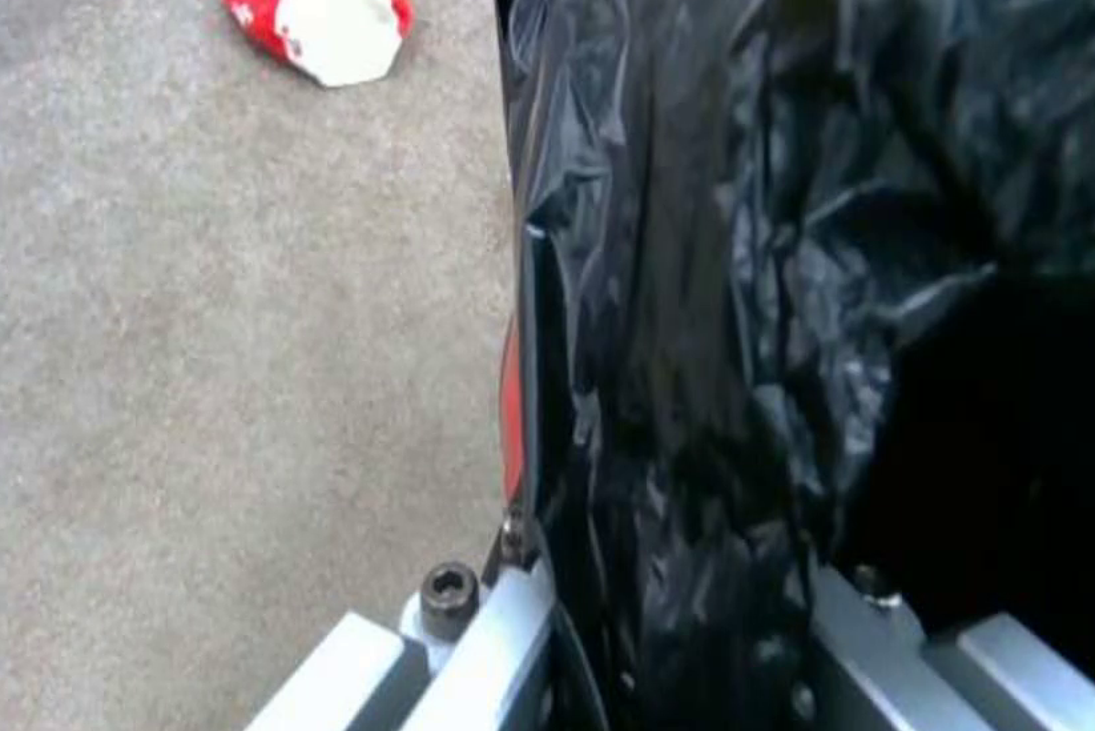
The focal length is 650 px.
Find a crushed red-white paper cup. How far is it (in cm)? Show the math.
Position in the image: (335, 19)
Endpoints: (246, 35), (412, 10)
Apparent size = √((412 - 246)² + (35 - 10)²) = 168 px
True size ≈ 14.5 cm
Depth = focal length × true size / apparent size = 650 × 14.5 / 168 = 56.1 cm
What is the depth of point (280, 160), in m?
0.527
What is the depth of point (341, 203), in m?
0.529
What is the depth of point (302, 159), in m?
0.535
